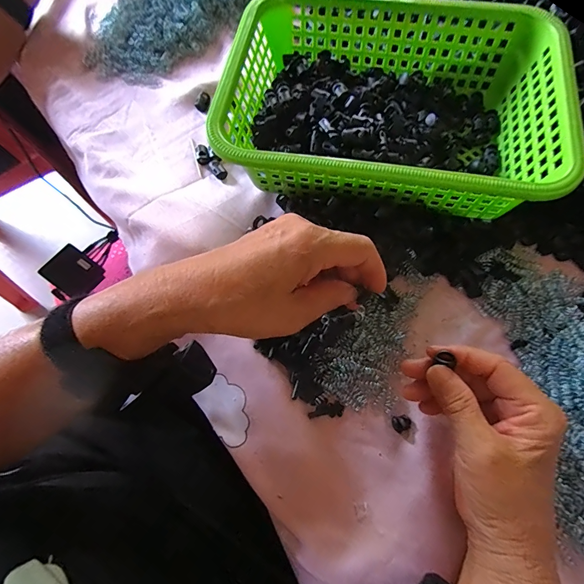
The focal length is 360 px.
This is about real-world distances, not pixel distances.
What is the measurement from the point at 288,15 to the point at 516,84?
245mm

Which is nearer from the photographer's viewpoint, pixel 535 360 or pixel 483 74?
pixel 535 360

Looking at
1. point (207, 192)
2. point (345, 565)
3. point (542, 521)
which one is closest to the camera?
point (542, 521)

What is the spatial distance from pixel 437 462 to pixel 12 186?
0.812 meters

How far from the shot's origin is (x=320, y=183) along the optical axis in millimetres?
323

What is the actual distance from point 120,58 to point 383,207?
37.9 centimetres

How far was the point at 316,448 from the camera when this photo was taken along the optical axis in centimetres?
27.5

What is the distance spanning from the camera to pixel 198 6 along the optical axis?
1.520ft

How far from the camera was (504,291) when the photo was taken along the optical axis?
1.029ft

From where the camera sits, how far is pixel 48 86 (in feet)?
1.449

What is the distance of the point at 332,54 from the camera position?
39.3 centimetres

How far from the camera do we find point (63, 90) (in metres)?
0.439

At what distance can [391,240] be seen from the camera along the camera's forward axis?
1.069 ft

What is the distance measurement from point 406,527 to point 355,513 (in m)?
0.037

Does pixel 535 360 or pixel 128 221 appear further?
pixel 128 221

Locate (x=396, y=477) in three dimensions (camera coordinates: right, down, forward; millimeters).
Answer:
(80, 143, 267)

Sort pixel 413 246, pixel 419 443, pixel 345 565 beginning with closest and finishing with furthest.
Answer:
1. pixel 345 565
2. pixel 419 443
3. pixel 413 246

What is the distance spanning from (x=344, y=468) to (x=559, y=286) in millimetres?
248

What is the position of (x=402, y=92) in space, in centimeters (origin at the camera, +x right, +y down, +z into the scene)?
(11.4, -20.4, 37.0)

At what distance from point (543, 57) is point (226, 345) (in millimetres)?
397

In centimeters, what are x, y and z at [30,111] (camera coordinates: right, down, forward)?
(-40.3, -27.7, 57.5)

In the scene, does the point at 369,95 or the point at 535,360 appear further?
the point at 369,95

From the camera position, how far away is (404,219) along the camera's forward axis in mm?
324
